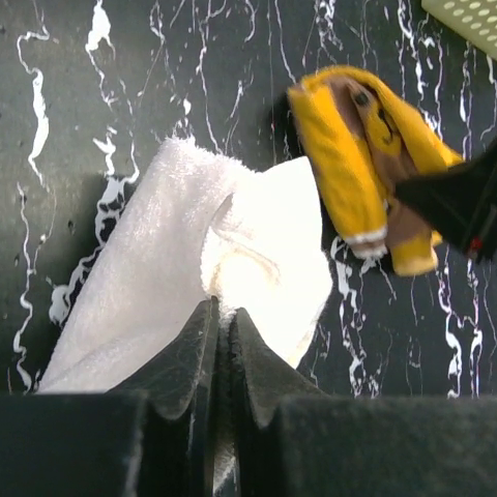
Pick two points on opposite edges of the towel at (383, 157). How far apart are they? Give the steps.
Actual size ≈ 18.0 cm
Opposite edges: (345, 66), (430, 271)
Size in pixels = sqrt((430 - 345)^2 + (271 - 66)^2) = 222 px
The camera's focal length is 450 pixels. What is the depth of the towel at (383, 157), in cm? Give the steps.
Distance = focal length * actual size / size in pixels = 450 * 18.0 / 222 = 36.5 cm
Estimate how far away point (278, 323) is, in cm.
14.6
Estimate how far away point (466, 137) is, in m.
0.46
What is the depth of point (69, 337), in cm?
18.8
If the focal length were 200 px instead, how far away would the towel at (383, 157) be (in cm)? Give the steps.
Distance = focal length * actual size / size in pixels = 200 * 18.0 / 222 = 16.2 cm
